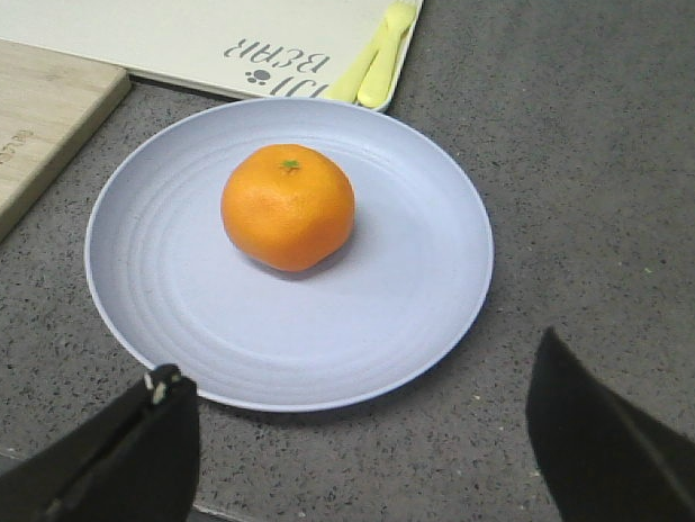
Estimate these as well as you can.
The spot at pixel <253, 34> lies at a distance from the orange at pixel <288, 206> of about 26 cm.
The estimated depth of the pale yellow utensil at pixel <378, 62> from the camera is 45 cm.
Out of the spot at pixel <133, 64> and the spot at pixel <427, 492>, the one further from the camera is the spot at pixel <133, 64>.
